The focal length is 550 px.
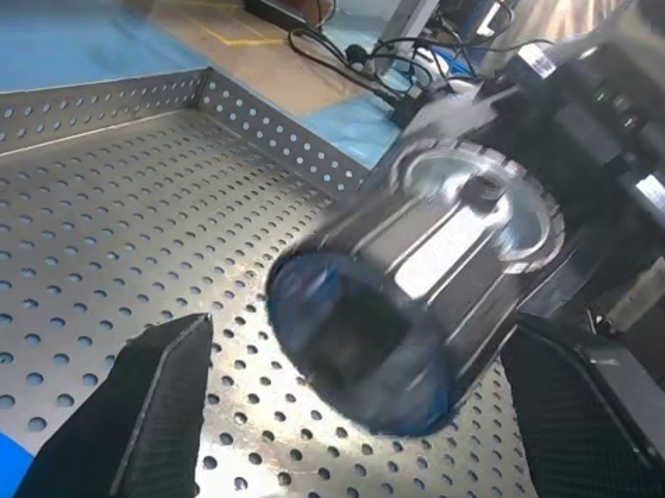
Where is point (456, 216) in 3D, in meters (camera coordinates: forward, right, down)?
(0.105, 0.023, -0.006)

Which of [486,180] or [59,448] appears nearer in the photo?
[59,448]

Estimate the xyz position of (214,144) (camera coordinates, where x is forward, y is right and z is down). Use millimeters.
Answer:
(450, -97, -86)

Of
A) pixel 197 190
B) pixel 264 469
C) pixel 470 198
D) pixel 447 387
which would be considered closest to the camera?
pixel 447 387

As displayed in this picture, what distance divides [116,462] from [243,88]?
46.0 centimetres

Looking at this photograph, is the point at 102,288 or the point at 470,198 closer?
the point at 470,198

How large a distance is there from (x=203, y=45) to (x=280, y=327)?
628 mm

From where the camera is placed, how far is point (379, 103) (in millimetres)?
892

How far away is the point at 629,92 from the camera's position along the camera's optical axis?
144 millimetres

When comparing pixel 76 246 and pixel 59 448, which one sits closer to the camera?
pixel 59 448

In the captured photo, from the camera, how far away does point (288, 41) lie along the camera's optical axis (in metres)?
0.919

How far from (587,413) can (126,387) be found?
0.206 ft

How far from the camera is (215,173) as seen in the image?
1.335ft

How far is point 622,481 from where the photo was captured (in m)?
0.067

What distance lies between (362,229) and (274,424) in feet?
0.547

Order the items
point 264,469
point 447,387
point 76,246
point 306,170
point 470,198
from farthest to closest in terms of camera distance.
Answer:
point 306,170, point 76,246, point 264,469, point 470,198, point 447,387

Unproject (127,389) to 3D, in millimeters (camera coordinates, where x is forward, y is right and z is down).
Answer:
(70, -27, 19)

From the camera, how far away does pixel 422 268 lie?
91mm

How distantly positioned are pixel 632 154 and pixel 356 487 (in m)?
0.172

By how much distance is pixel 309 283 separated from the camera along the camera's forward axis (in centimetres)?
10.0

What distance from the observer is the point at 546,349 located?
3.40 inches

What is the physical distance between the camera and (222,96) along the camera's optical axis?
0.488 meters
